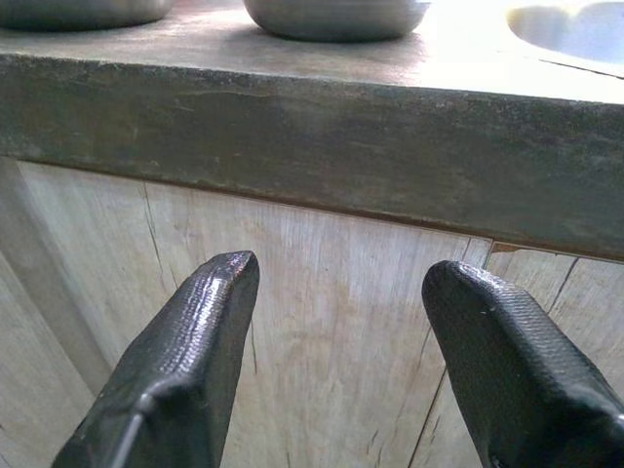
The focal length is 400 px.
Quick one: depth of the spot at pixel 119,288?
It's roughly 42.5 cm from the lens.
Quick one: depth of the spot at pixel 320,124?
It's roughly 21.7 cm from the lens.
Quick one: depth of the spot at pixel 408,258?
It's roughly 28.2 cm from the lens.
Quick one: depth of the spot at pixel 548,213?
It's roughly 21.5 cm from the lens.
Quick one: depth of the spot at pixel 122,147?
It's roughly 26.6 cm from the lens.
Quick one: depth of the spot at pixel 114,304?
It's roughly 45.1 cm from the lens.
